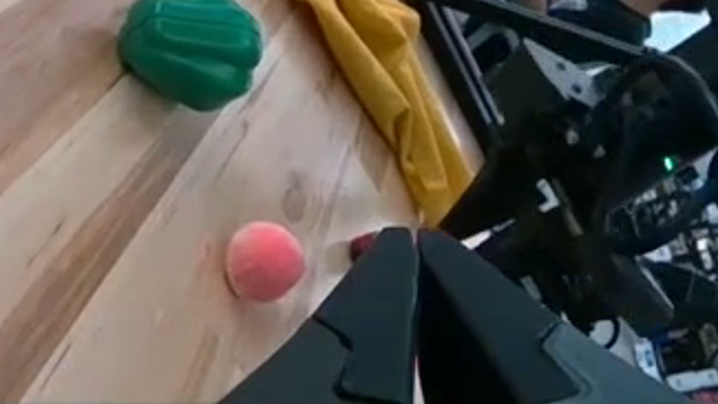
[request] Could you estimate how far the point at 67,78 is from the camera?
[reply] It's 25.4 cm away.
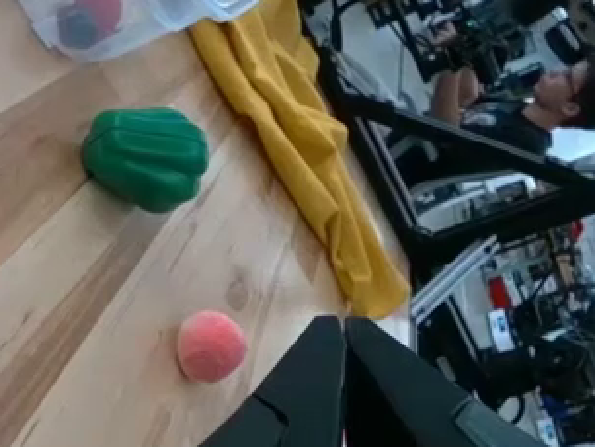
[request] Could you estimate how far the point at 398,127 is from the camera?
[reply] It's 76.8 cm away.
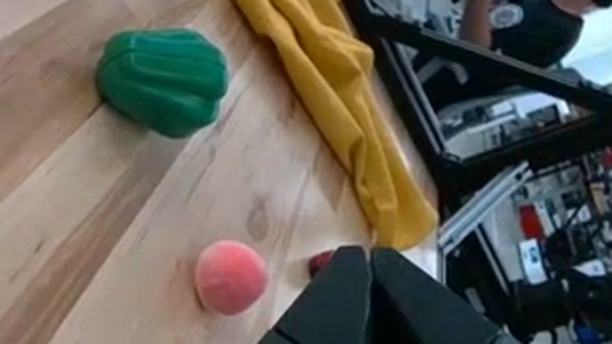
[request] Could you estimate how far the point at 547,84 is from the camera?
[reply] It's 73.7 cm away.
